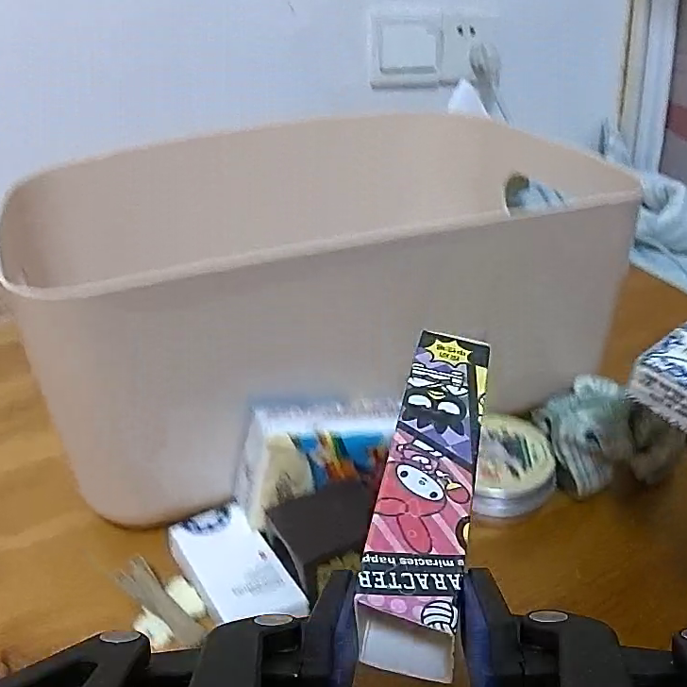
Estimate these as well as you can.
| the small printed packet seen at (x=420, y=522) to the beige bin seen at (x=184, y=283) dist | 12 cm |
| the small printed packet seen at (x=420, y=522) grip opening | 2 cm |
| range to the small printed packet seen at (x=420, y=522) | 16 cm |
